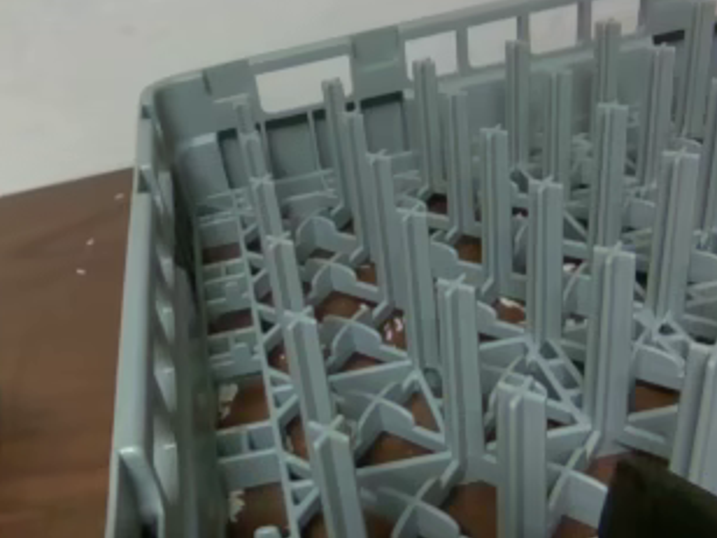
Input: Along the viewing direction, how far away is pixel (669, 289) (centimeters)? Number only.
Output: 34.3
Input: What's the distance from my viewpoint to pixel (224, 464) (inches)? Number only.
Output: 11.8
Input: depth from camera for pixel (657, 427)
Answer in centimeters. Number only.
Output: 30.7
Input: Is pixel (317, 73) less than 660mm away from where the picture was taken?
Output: Yes
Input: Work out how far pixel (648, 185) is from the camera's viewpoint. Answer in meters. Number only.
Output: 0.437
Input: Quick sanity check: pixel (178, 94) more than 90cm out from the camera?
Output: No
